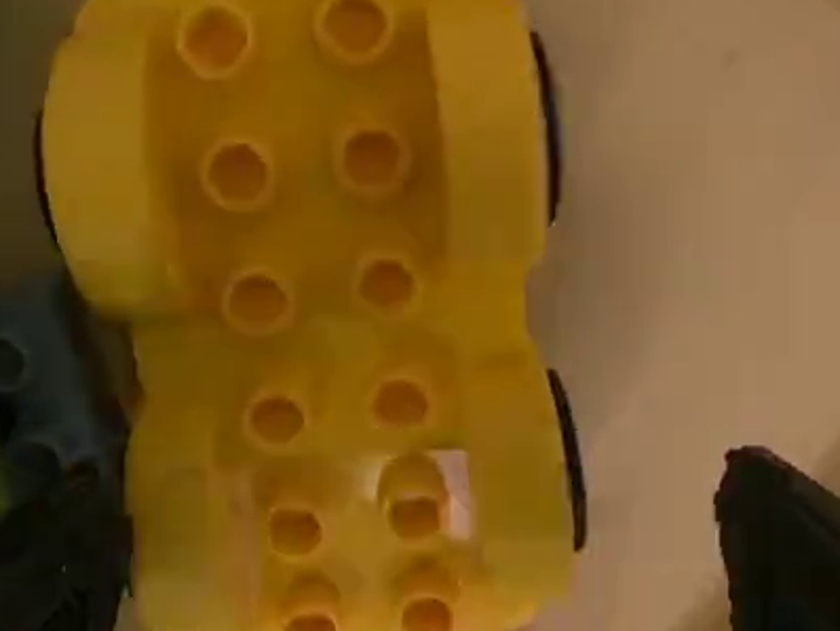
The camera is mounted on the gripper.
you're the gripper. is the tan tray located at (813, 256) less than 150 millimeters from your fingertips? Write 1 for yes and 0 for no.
1
